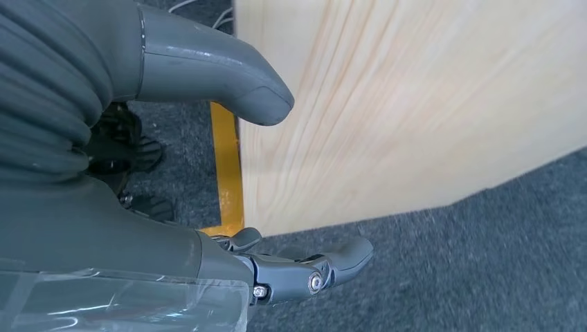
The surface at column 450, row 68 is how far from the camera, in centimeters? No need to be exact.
18
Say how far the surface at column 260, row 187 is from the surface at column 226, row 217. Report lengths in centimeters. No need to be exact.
27
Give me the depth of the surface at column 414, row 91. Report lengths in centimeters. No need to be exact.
20
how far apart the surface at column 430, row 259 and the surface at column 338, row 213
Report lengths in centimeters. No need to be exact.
23
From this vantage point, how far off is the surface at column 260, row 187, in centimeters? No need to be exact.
30
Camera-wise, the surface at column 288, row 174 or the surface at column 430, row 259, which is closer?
surface at column 288, row 174
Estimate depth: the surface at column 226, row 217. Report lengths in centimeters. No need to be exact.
54
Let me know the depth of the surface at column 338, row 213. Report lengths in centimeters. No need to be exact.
48
